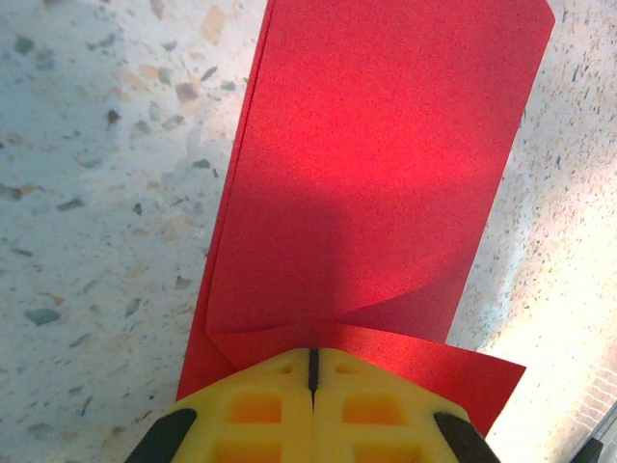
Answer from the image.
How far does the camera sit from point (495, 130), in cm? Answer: 11.5 cm
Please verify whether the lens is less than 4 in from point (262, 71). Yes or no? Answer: yes
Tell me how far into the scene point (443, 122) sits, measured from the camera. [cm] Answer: 9.9 cm
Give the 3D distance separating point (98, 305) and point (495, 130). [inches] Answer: 4.5 in
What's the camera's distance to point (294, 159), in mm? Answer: 75 mm
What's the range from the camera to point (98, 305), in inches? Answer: 2.4 in
